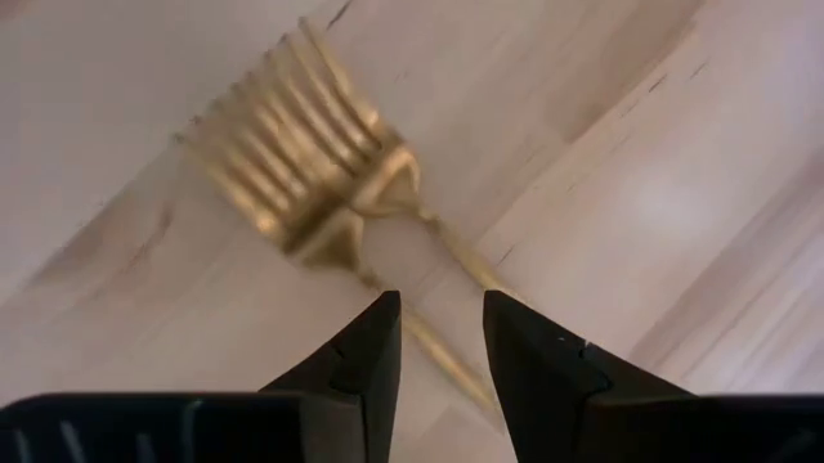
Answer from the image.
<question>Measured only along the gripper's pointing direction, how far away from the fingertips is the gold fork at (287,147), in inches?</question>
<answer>1.1</answer>
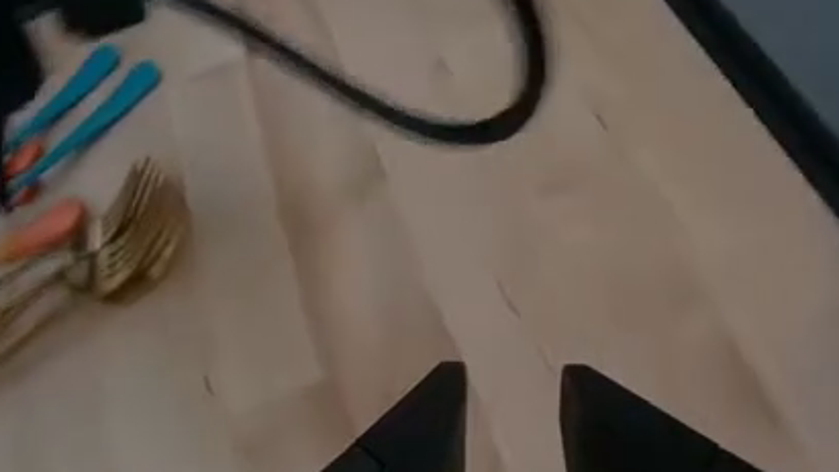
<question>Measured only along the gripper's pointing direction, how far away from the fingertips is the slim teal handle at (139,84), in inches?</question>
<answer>10.4</answer>
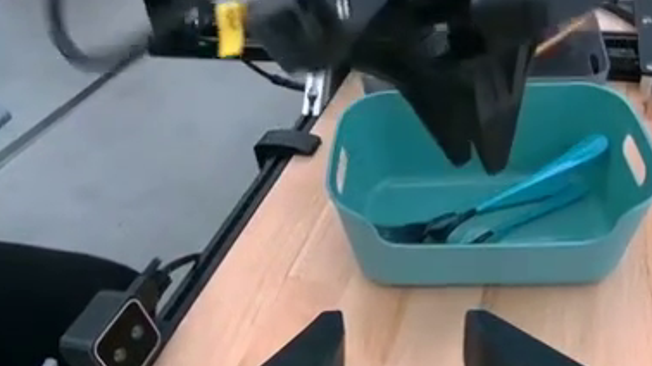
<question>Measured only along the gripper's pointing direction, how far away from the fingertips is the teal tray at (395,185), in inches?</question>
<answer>13.9</answer>
